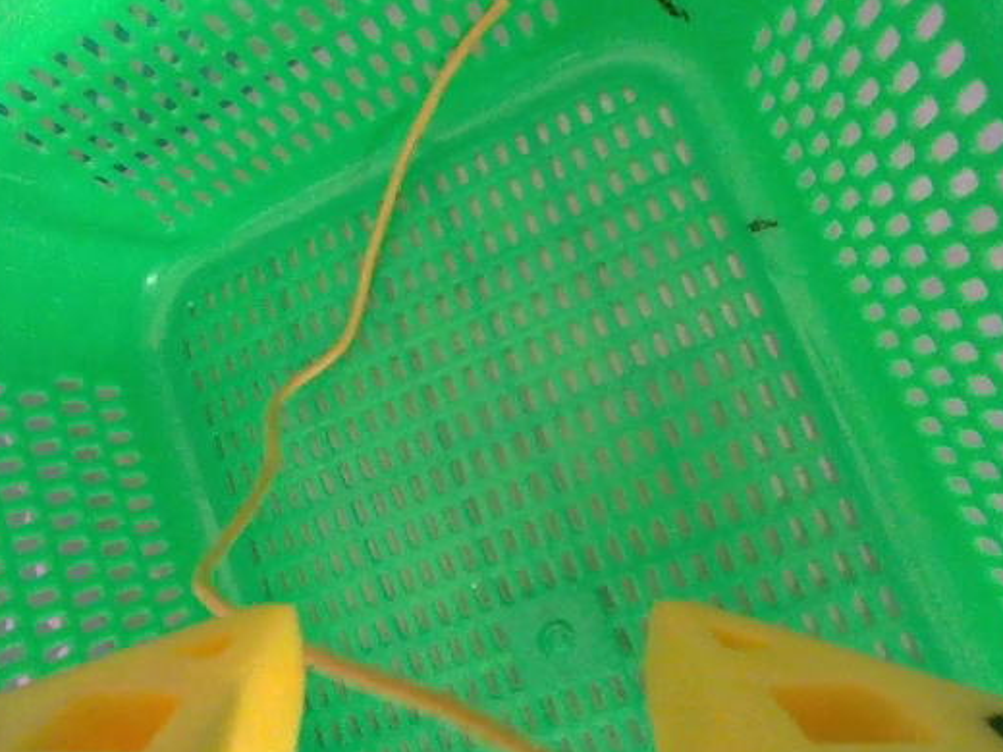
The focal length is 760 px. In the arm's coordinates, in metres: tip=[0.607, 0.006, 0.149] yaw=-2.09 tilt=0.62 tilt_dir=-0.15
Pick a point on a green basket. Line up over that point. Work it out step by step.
Green basket: at (728, 315)
Spot straight below the gripper: (580, 530)
Error right in the picture ~ 0.041 m
Error up in the picture ~ 0.057 m
Picture right, in the arm's axes = (cos(yaw), sin(yaw)) = (cos(-2.09), sin(-2.09)) = (-0.496, -0.868)
Picture up, in the arm's axes = (-sin(yaw), cos(yaw)) = (0.868, -0.496)
Move = error right * picture right + error up * picture up = 0.041 * (-0.496, -0.868) + 0.057 * (0.868, -0.496) = (0.029, -0.064) m
New position = tip + move = (0.607, 0.006) + (0.029, -0.064) = (0.636, -0.058) m
Length of the move = sqrt(0.029**2 + (-0.064)**2) = 0.070 m
Already lined up (within 0.02 m)? 0.070 >= 0.02, so no
